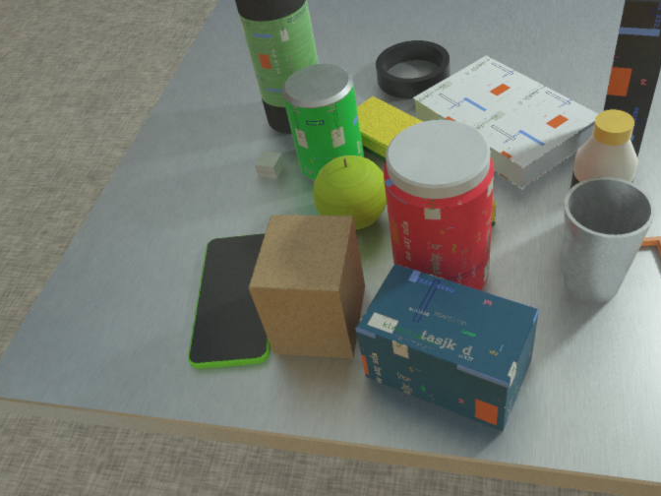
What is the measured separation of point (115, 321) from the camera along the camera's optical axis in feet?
2.123

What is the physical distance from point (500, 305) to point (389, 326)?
0.087 metres

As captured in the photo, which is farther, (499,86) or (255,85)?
(255,85)

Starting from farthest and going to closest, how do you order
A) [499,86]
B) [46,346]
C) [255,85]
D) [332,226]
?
1. [255,85]
2. [499,86]
3. [46,346]
4. [332,226]

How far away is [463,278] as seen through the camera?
569mm

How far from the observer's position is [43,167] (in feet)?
6.575

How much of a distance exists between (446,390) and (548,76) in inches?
18.56

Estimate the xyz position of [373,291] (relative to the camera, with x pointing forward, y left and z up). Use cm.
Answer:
(62.4, -4.1, -4.2)

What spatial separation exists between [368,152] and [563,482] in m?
0.410

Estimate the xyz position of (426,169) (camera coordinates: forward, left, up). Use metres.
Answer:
(0.504, -0.074, 0.060)

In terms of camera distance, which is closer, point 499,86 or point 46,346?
point 46,346

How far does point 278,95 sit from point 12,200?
144.4 centimetres

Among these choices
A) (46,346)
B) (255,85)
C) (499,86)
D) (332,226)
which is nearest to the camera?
(332,226)

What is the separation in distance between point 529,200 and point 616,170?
0.134 metres

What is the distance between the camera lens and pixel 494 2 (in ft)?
3.073

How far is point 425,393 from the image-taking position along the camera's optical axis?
530 mm

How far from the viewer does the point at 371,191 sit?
635mm

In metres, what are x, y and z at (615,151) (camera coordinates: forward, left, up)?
(0.537, -0.234, 0.080)

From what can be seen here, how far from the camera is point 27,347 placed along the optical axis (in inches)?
25.25

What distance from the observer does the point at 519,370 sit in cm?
49.7

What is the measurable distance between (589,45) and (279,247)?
0.537 m

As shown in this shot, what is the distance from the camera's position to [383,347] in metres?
0.510
